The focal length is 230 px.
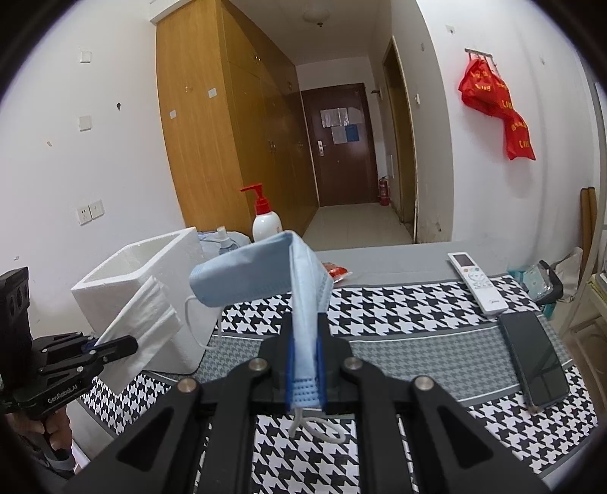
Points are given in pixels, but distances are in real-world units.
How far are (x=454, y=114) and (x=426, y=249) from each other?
0.98m

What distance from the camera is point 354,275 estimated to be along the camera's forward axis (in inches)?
17.36

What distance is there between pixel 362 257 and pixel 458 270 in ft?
0.69

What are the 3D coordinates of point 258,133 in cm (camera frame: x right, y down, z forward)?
(-35.7, -98.9, 163.8)

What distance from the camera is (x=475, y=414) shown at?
5.85 inches

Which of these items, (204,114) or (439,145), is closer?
(439,145)

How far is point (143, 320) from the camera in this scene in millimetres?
171

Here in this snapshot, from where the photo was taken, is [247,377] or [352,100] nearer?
[247,377]

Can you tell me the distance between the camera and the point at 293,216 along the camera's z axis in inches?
96.26

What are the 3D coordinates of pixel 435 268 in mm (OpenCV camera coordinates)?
(259, 20, 406)

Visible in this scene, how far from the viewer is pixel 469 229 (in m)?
1.12

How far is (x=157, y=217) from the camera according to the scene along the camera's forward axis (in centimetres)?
135.2

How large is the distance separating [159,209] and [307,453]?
1655 millimetres

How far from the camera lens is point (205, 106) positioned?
1193mm

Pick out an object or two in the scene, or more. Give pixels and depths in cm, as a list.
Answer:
- blue face mask (265,269): 14.0 cm

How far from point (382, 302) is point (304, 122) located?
3.75m

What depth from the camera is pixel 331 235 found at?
8.867ft

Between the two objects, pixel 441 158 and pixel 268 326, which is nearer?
pixel 268 326
